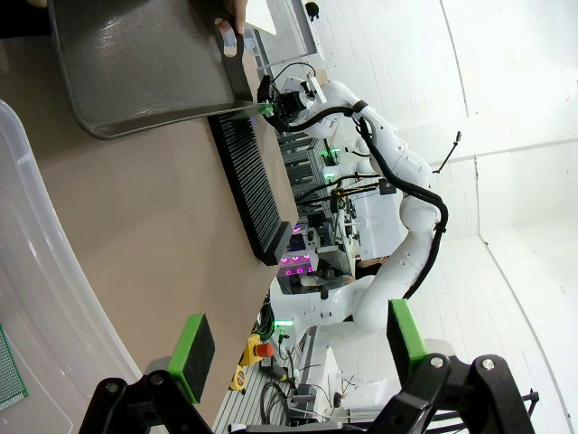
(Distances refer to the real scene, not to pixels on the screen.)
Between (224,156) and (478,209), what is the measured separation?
4794 millimetres

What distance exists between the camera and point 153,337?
380 mm

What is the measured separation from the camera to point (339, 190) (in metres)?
2.740

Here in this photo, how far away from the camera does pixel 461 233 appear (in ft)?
15.186

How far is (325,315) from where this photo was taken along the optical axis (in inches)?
39.31

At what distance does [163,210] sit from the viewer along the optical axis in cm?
45.6

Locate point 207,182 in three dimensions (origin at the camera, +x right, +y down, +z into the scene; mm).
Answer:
(-151, -73, 591)

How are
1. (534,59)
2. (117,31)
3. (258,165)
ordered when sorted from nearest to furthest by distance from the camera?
1. (117,31)
2. (258,165)
3. (534,59)

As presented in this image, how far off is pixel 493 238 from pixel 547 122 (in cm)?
198.0

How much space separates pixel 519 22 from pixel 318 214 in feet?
12.612

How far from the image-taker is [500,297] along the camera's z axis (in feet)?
10.920

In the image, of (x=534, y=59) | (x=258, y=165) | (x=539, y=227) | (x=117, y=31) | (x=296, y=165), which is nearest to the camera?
(x=117, y=31)

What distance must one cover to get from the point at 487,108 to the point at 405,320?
470.9 cm

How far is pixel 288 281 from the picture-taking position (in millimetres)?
3267

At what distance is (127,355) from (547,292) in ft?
14.444

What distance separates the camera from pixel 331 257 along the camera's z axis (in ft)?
9.516

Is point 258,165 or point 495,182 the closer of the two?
point 258,165

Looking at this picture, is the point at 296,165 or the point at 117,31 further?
the point at 296,165

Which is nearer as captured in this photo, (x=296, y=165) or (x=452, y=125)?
(x=296, y=165)

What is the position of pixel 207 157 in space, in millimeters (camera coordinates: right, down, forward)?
(-154, -122, 602)

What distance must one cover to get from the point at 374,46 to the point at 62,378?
14.163 ft

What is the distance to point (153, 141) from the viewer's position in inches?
17.70

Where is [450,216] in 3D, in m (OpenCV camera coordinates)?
(2.442, -0.081, 4.541)
